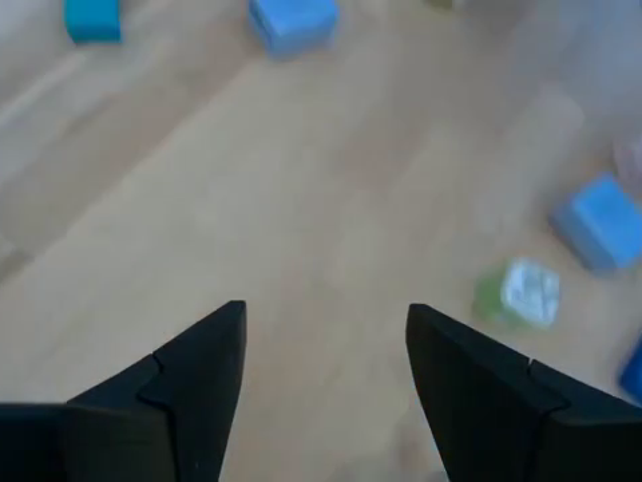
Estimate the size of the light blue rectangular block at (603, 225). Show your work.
Actual size ~ 6.0 cm
Endpoints: (576, 194), (634, 261)
Size in pixels = sqrt((634 - 576)**2 + (261 - 194)**2) = 89 px
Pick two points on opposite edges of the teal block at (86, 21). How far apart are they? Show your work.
Actual size ~ 3.6 cm
Endpoints: (64, 21), (119, 21)
Size in pixels = 119 - 64 = 55 px
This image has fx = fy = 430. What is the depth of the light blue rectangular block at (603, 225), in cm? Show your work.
Depth = focal length * actual size / size in pixels = 430 * 6.0 / 89 = 29.0 cm
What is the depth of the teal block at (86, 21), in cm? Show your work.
Depth = focal length * actual size / size in pixels = 430 * 3.6 / 55 = 28.1 cm
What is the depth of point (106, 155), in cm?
28.8
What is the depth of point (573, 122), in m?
0.361
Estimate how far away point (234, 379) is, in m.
0.091
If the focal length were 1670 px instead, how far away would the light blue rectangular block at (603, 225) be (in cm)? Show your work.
Depth = focal length * actual size / size in pixels = 1670 * 6.0 / 89 = 112.6 cm
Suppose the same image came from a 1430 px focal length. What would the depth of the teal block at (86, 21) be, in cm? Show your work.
Depth = focal length * actual size / size in pixels = 1430 * 3.6 / 55 = 93.6 cm
